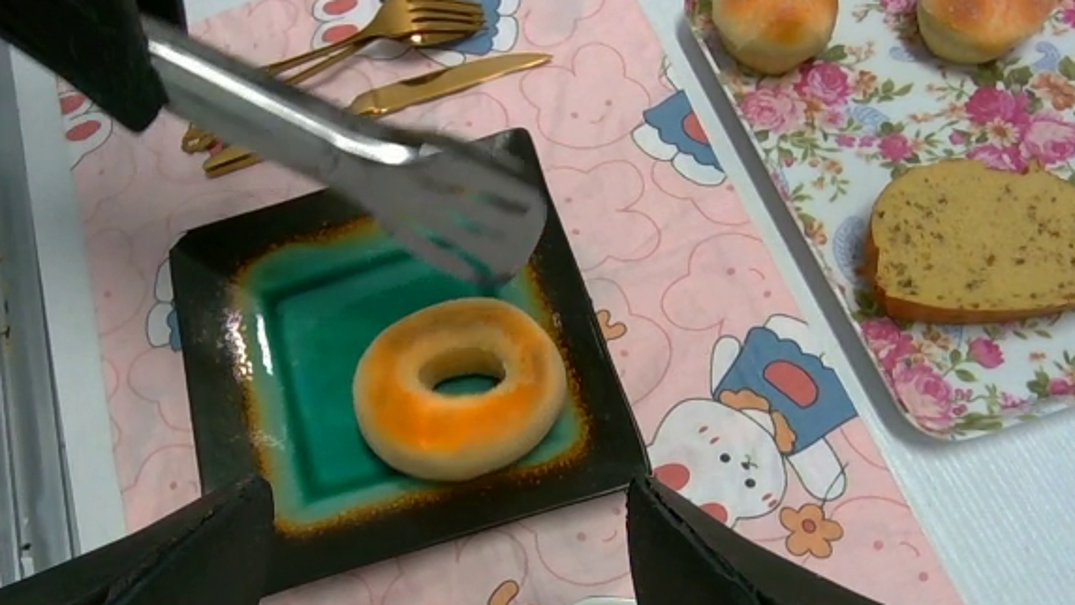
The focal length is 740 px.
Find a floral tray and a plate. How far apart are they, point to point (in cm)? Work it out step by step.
Floral tray: pixel (869, 109), depth ≈ 39.7 cm
Plate: pixel (288, 286), depth ≈ 39.9 cm
Offset across the image ≈ 33.1 cm
Depth offset = 39.9 - 39.7 = 0.2 cm
Distance = sqrt(offset across the image^2 + depth offset^2) = sqrt(33.1^2 + 0.2^2) = 33.1 cm
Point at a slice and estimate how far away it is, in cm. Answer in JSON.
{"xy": [974, 241], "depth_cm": 34.1}
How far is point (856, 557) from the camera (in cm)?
32.8
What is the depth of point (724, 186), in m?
0.40
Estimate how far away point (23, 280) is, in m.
0.44
